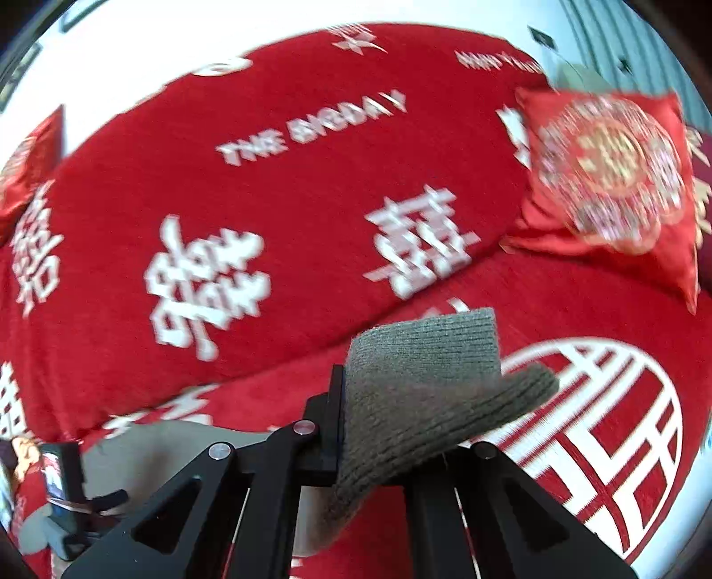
Point (178, 225): more than 18 cm from the lens or not?
Yes
Which is further into the scene, point (470, 428) or point (427, 148)?
Point (427, 148)
Please tell me the depth of point (292, 258) as seen from the camera.
37.3 cm
is point (183, 415) nearer to camera compared to point (276, 475)
No
Range to point (252, 215)?
35.9 cm
